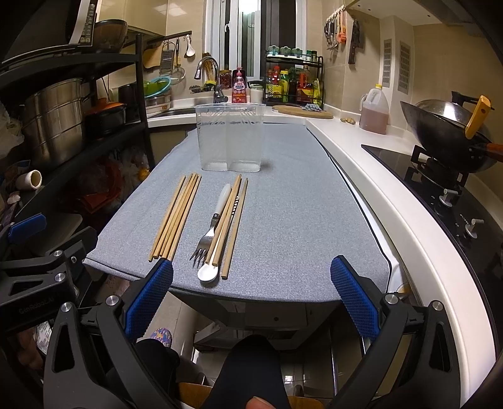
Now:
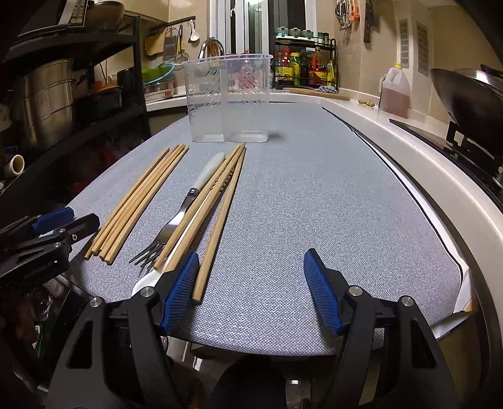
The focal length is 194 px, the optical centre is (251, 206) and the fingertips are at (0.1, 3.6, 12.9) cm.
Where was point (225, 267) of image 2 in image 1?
[242, 259]
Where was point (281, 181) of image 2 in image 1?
[270, 207]
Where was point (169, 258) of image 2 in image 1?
[213, 257]
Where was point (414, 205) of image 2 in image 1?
[363, 220]
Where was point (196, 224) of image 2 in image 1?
[222, 237]
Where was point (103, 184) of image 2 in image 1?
[137, 207]
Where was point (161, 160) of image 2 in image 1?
[182, 188]
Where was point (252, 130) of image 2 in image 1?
[248, 160]
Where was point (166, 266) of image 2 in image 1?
[212, 261]
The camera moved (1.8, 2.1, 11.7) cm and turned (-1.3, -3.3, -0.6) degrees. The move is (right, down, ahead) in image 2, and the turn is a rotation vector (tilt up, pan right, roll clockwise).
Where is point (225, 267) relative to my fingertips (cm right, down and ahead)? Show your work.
In image 1: (242, 259)
Lens distortion: small
Corrected for the turn = (242, 259) rotated by (1.3, 3.3, 0.6) degrees = (253, 254)
Parallax in x = 253 - 225 = 28 px
Pixels from centre = 253 - 251 = 2 px
Depth = (focal length × move right - pixels from centre × move ahead) / parallax = (194 × 1.8 - 2 × 11.7) / 28 = (349.2 - 23.4) / 28 = 325.8 / 28 = 11.6 cm
Right of the camera ≈ -1.6 cm
Down from the camera ≈ 3.8 cm
From the fingertips = (right, down, depth) - fingertips = (-1.6, 3.8, 11.6) - (0.1, 3.6, 12.9) = (-1.7, 0.2, -1.3) cm
Between the fingers? yes
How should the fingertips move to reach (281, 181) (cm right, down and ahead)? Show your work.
In image 1: (270, 207)
Lens distortion: small
Corrected for the turn = (270, 207) rotated by (1.3, 3.3, 0.6) degrees = (281, 203)
Parallax in y = 203 - 181 = 22 px
Pixels from centre = 203 - 206 = -3 px
Depth = (focal length × move down - pixels from centre × move ahead) / parallax = (194 × 2.1 - (-3) × 11.7) / 22 = (407.4 - (-35.1)) / 22 = 442.5 / 22 = 20.1 cm
Right of the camera = (x - centre x) × depth / focal length = (281 - 251) × 20.1 / 194 = 3.1 cm
Down from the camera = (y - centre y) × depth / focal length = (181 - 206) × 20.1 / 194 = -2.6 cm
From the fingertips = (right, down, depth) - fingertips = (3.1, -2.6, 20.1) - (0.1, 3.6, 12.9) = (3.0, -6.2, 7.2) cm
Between the fingers? no
